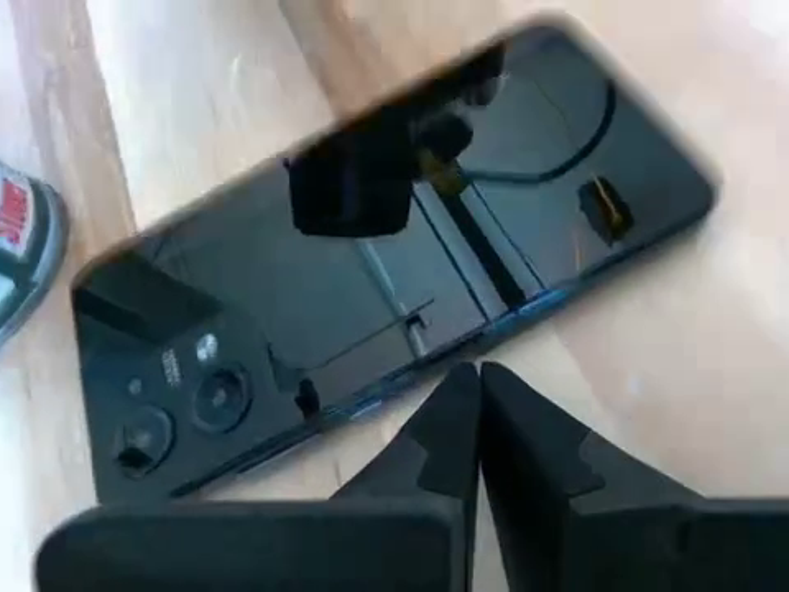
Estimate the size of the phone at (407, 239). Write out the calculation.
True span ~ 14.9 cm
Endpoints: (87, 411), (645, 112)
Span in pixels = sqrt((645 - 87)**2 + (411 - 112)**2) = 633 px
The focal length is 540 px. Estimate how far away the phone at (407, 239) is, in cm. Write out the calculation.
Distance = focal length * true span / span in pixels = 540 * 14.9 / 633 = 12.7 cm
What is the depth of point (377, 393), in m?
0.114
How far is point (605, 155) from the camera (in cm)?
12.1
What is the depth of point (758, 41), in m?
0.131
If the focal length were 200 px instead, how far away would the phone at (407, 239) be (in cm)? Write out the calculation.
Distance = focal length * true span / span in pixels = 200 * 14.9 / 633 = 4.7 cm
